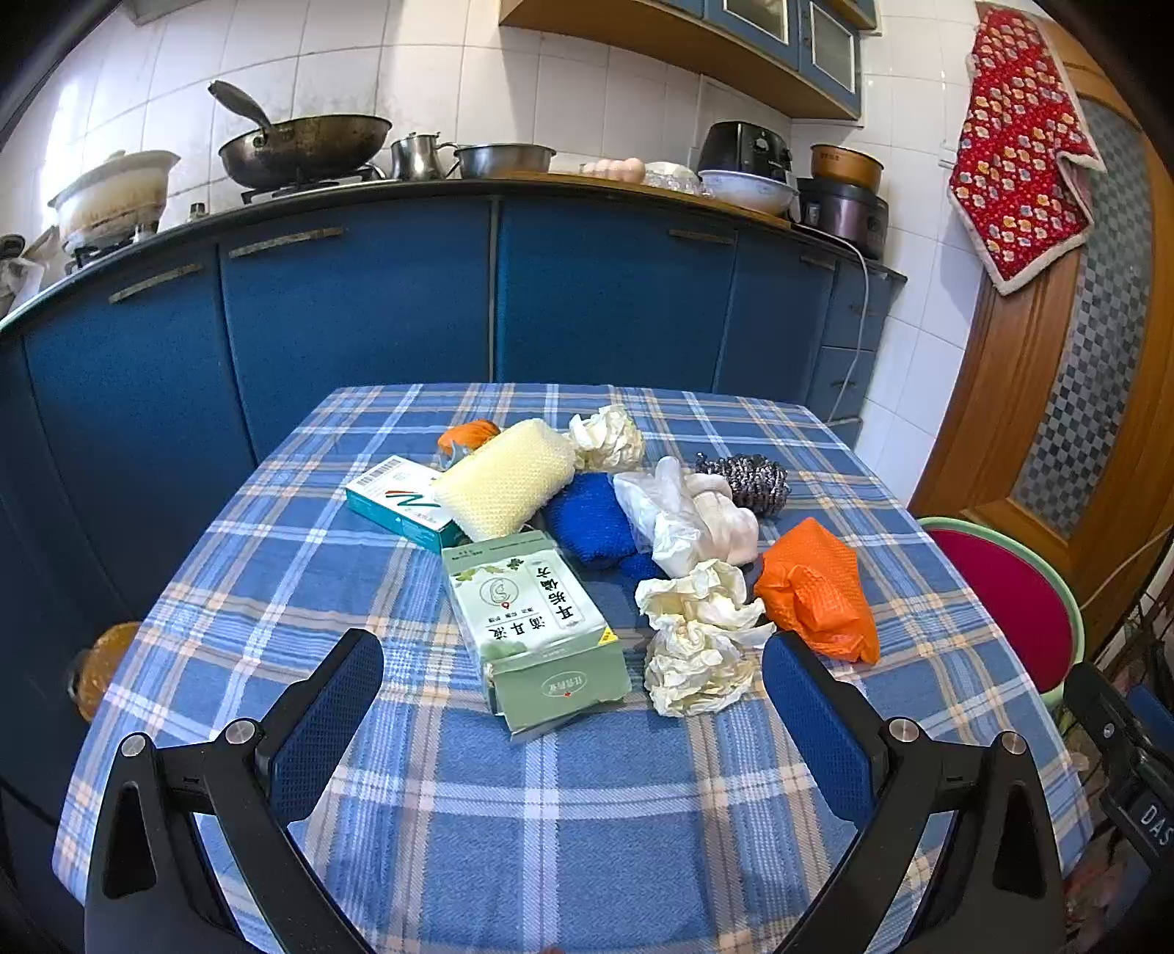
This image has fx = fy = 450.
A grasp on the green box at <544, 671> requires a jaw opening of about 2.3 in.
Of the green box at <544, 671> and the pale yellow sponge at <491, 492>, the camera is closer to the green box.
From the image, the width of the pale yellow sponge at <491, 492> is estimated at 2.0 in.
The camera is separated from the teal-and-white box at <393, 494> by 10.7 in.
